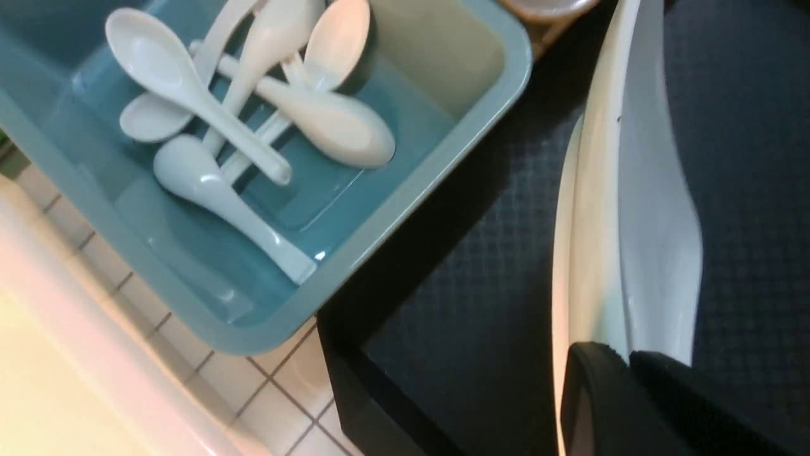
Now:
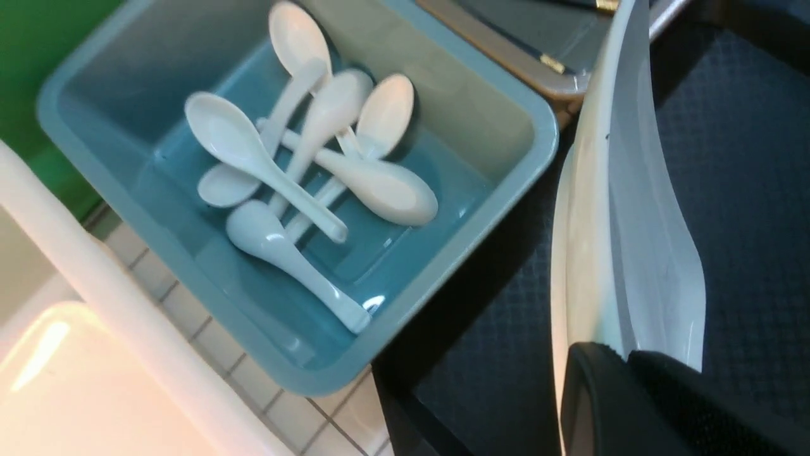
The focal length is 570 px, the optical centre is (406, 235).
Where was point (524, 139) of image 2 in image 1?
[493, 67]
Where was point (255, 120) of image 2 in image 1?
[188, 43]
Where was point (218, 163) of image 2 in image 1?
[144, 92]
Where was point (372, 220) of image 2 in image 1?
[321, 161]
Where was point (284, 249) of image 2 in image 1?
[220, 192]
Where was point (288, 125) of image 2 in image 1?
[226, 49]
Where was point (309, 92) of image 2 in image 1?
[250, 12]
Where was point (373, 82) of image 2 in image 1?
[325, 2]
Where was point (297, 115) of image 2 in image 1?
[236, 38]
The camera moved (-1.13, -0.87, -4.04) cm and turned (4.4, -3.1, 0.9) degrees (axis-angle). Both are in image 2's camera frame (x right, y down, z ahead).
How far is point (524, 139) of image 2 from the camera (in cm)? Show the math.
In image 1: (493, 67)
Lens distortion: small
Without the rotation = (493, 67) rotated by (-4.4, 3.1, -0.9) degrees = (521, 111)
Shift in y = 111 − 139 = -28 px
Pixels from centre = 111 − 235 = -124 px
Depth = (focal length × move down − pixels from centre × move ahead) ÷ shift = (570 × (-0.87) − (-124) × (-4.04)) ÷ (-28) = (-495.9 − 500.96) ÷ (-28) = -996.86 ÷ (-28) = 35.6 cm
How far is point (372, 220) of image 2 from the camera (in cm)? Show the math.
In image 1: (321, 161)
Lens distortion: small
Without the rotation = (321, 161) rotated by (-4.4, 3.1, -0.9) degrees = (352, 207)
Shift in x = 352 − 372 = -20 px
Pixels from centre = 352 − 406 = -54 px
Depth = (focal length × move right − pixels from centre × move ahead) ÷ shift = (570 × (-1.13) − (-54) × (-4.04)) ÷ (-20) = (-644.1 − 218.16) ÷ (-20) = -862.26 ÷ (-20) = 43.1 cm
